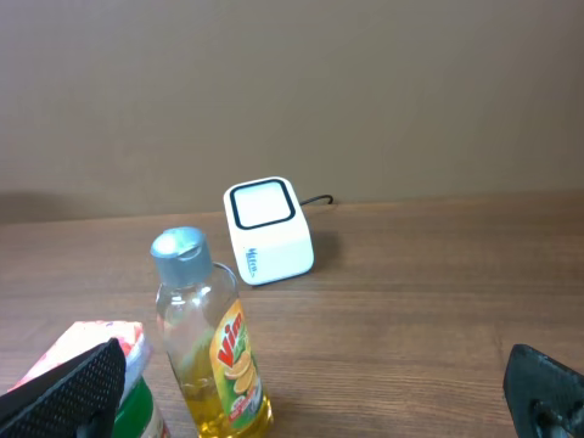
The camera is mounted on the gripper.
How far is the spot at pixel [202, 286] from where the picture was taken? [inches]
9.3 inches
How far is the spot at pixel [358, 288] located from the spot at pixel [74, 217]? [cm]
60.6 centimeters
